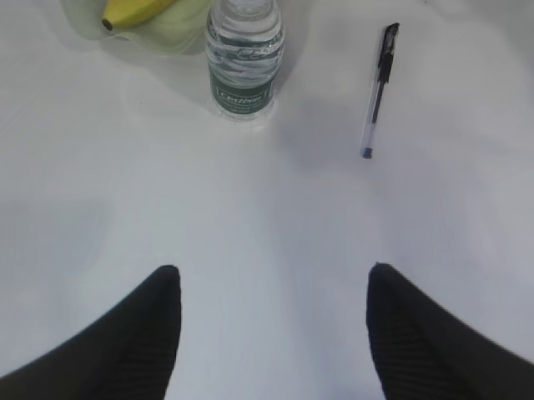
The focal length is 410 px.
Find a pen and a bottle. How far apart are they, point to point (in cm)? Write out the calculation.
Pen: pixel (390, 32), depth ≈ 42.8 cm
Bottle: pixel (245, 28), depth ≈ 27.0 cm
Gap in the image plane ≈ 15.2 cm
Depth gap = 42.8 − 27.0 = 15.8 cm
Distance = √(gap in the image plane² + depth gap²) = √(15.2² + 15.8²) = 21.9 cm
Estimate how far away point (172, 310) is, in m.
0.11
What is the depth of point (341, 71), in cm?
41.8
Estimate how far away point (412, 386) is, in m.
0.09
